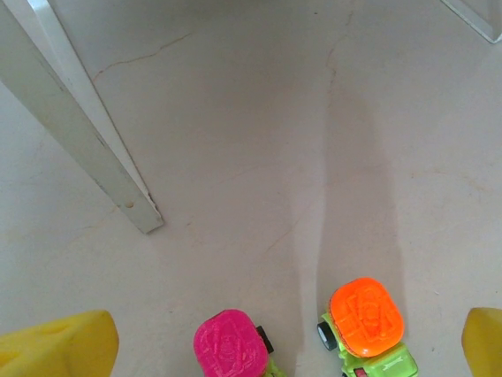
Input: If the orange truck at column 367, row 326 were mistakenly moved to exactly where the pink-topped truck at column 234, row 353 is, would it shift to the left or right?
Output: Left
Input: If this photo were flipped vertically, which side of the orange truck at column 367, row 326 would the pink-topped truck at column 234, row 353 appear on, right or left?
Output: Left
